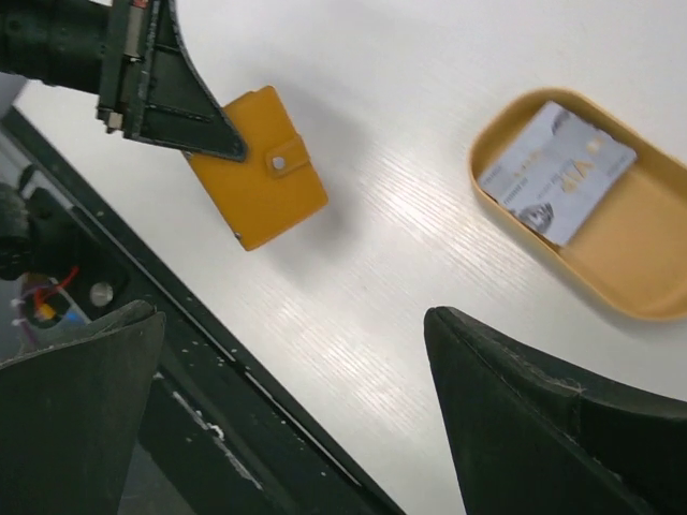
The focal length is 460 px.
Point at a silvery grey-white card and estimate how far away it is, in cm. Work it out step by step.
Pixel: (555, 171)
Edges: (517, 217), (593, 124)
Size in pixels = √((593 − 517)² + (217 − 124)²) = 120 px
Real size ≈ 8.8 cm
Distance = focal length × real size ÷ size in pixels = 460 × 8.8 ÷ 120 = 33.7 cm
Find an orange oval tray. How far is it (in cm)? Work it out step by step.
Pixel: (674, 268)
Edges: (568, 270), (651, 146)
Size in pixels = √((651 − 568)² + (270 − 146)²) = 149 px
Real size ≈ 10.4 cm
Distance = focal length × real size ÷ size in pixels = 460 × 10.4 ÷ 149 = 32.1 cm
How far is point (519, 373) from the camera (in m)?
0.09
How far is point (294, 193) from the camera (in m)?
0.35
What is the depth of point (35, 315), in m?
0.56
